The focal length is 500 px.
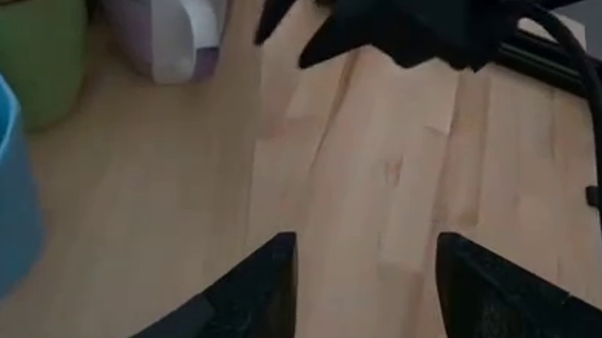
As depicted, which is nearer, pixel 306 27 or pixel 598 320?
pixel 598 320

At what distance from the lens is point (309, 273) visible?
1.458 ft

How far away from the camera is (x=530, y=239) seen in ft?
1.689

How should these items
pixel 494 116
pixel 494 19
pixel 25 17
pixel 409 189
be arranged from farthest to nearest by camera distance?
pixel 494 116 > pixel 409 189 > pixel 25 17 > pixel 494 19

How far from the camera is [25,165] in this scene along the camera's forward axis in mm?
215

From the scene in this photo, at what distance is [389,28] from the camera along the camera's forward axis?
20.7cm

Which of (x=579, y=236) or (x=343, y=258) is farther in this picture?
(x=579, y=236)

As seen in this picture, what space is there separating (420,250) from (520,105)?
0.915 ft

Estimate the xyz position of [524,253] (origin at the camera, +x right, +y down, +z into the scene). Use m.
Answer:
(0.231, 0.088, 0.503)

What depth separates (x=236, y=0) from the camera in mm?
405

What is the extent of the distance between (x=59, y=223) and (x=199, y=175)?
0.080m

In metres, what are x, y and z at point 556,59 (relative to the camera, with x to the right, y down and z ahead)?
(0.361, -0.155, 0.684)

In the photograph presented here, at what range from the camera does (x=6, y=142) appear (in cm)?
19.0

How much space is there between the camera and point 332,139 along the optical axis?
0.540 metres

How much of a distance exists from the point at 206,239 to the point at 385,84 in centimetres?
38.5

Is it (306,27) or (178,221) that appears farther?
(306,27)

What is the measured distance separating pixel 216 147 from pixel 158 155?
36mm

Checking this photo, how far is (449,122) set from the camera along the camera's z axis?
589 mm

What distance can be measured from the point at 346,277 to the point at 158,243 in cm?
21.8

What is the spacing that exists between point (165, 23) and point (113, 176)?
0.308ft

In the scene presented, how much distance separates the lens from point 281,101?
0.555 m

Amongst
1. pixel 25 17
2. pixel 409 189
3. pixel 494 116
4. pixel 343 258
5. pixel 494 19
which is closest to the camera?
pixel 494 19

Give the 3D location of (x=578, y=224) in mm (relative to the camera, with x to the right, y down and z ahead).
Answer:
(310, 62, 539)
